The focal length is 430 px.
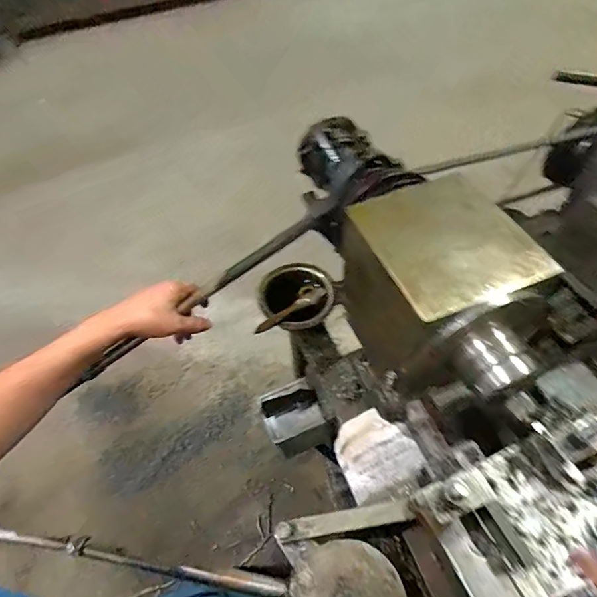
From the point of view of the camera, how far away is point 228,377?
150.7 cm

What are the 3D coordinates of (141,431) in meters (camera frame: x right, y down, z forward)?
(-0.524, 0.446, 1.430)

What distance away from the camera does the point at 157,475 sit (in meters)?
1.343

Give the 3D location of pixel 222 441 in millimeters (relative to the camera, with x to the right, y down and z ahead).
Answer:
(-249, 467, 1399)

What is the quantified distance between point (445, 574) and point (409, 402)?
186mm

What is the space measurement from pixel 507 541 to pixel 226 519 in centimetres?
109.3

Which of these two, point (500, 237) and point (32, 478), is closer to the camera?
point (500, 237)

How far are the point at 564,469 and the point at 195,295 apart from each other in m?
0.428

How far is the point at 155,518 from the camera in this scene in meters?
1.261

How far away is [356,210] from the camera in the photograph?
47.6 cm

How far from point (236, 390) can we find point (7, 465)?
732mm

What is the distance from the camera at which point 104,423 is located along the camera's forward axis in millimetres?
1430

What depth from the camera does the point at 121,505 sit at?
127.9 centimetres

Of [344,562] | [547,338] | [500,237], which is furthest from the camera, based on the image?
[547,338]

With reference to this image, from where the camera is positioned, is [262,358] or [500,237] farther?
[262,358]

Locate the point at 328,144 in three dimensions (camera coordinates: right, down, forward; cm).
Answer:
(4.5, -23.4, 65.0)

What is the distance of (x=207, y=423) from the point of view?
1446 mm

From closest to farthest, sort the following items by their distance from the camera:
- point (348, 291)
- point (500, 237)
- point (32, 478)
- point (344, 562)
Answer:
1. point (344, 562)
2. point (500, 237)
3. point (348, 291)
4. point (32, 478)

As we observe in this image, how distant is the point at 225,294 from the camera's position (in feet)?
4.967

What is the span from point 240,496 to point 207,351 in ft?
1.671

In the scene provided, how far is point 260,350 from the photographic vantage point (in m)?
1.597

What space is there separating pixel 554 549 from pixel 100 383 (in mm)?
1403

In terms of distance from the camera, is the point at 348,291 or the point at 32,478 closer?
the point at 348,291
